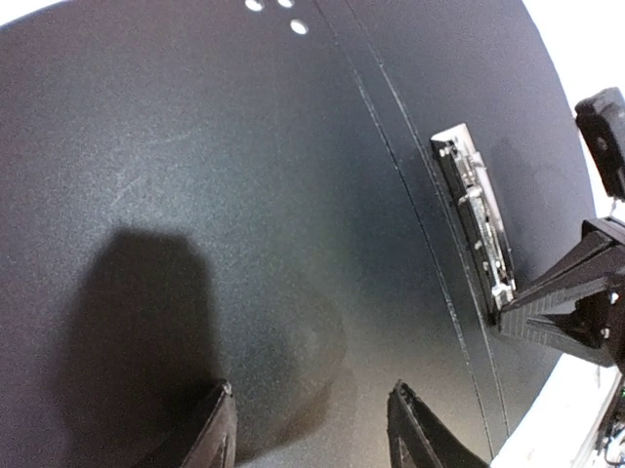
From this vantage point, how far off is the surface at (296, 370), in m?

Roughly 0.109 metres from the viewpoint.

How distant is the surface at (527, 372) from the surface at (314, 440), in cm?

Close to 16.3 centimetres.

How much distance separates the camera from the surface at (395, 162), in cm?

13.9 centimetres, roughly.

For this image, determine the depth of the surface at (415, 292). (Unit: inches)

It's roughly 5.4 inches from the lens.

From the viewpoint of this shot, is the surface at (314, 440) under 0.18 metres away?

yep

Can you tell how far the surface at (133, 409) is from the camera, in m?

Close to 0.082 metres.

